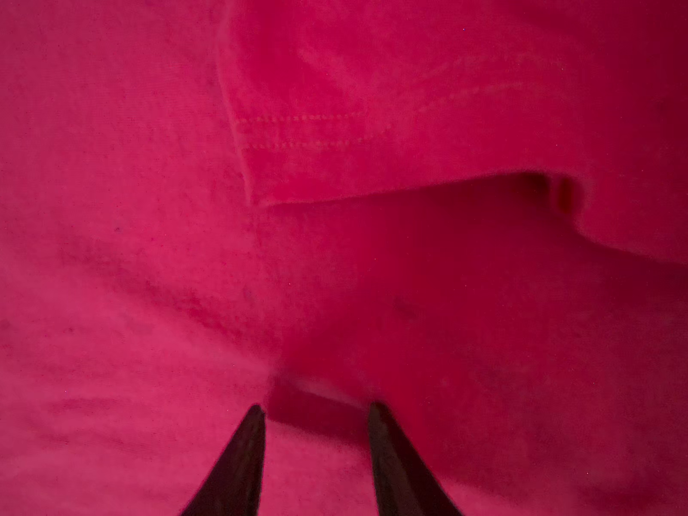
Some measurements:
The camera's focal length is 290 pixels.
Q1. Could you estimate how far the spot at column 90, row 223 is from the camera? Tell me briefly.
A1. The range from the camera to the spot at column 90, row 223 is 0.091 meters.

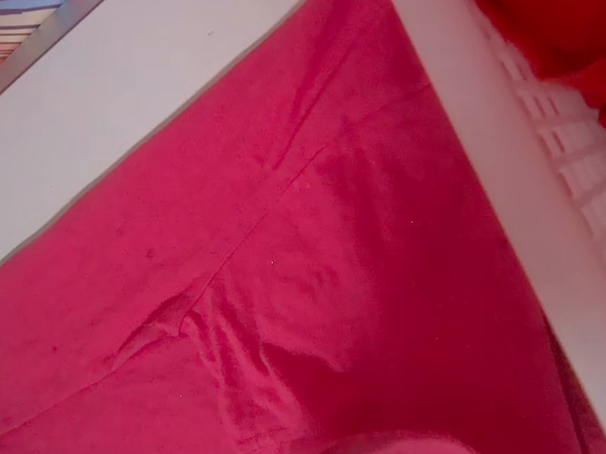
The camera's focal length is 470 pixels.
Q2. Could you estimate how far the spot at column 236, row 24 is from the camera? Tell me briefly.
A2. The range from the camera to the spot at column 236, row 24 is 0.269 meters.

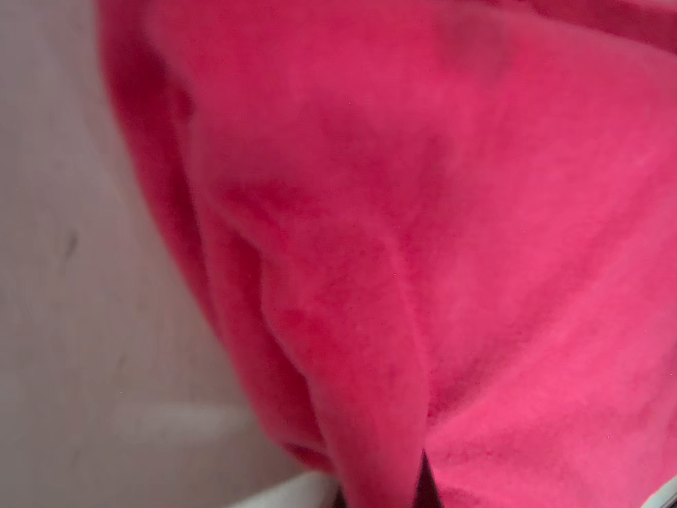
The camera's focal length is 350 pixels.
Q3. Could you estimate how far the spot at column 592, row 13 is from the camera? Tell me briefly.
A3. The range from the camera to the spot at column 592, row 13 is 0.074 meters.

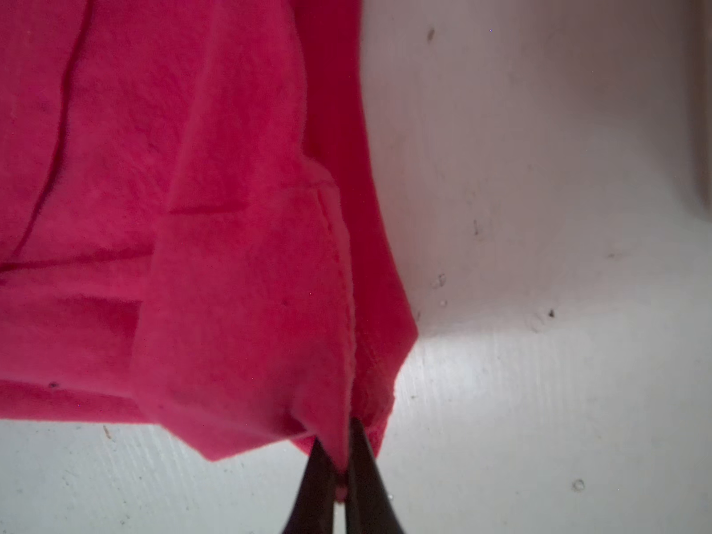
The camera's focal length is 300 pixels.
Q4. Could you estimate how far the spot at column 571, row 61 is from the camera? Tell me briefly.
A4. The range from the camera to the spot at column 571, row 61 is 0.091 meters.

